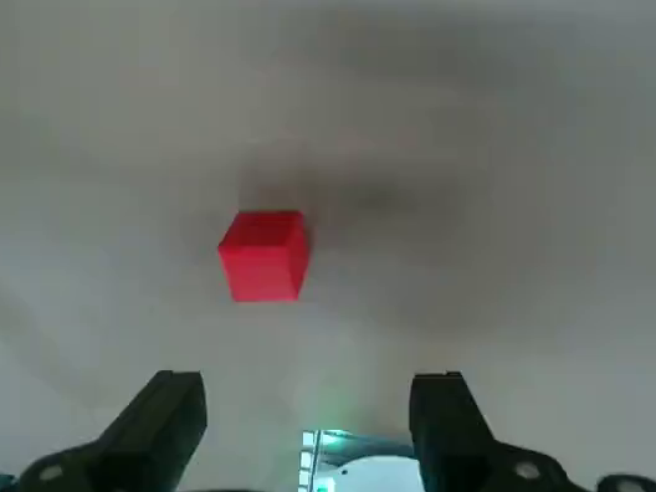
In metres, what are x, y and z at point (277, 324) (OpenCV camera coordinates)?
(-0.044, 0.070, 0.431)

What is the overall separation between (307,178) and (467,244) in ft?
0.417

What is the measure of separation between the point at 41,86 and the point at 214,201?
0.141 m

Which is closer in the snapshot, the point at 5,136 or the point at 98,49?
the point at 98,49

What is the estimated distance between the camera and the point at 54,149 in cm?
36.3

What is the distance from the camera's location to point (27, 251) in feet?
1.409

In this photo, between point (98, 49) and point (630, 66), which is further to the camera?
point (98, 49)

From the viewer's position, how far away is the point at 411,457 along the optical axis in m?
0.502

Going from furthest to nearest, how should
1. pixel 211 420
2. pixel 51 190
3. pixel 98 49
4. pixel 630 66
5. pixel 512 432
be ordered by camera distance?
1. pixel 211 420
2. pixel 512 432
3. pixel 51 190
4. pixel 98 49
5. pixel 630 66

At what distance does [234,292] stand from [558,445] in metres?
0.355

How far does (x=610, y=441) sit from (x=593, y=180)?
0.942 feet

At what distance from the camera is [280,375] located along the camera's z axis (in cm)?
47.1

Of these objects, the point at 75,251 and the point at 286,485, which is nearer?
the point at 75,251

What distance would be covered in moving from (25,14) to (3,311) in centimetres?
30.2

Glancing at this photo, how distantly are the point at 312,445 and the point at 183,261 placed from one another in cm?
26.0

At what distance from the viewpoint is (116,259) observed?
0.417 meters

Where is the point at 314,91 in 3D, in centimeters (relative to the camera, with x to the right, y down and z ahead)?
(-0.8, -9.9, 30.6)

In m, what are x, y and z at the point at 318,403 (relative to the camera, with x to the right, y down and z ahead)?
(-0.009, 0.157, 0.486)

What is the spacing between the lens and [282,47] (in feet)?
0.962

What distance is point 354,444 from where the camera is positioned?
0.515 meters

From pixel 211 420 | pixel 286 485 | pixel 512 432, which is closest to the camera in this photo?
pixel 512 432

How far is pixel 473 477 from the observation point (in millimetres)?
99

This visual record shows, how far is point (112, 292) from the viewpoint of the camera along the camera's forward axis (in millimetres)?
441
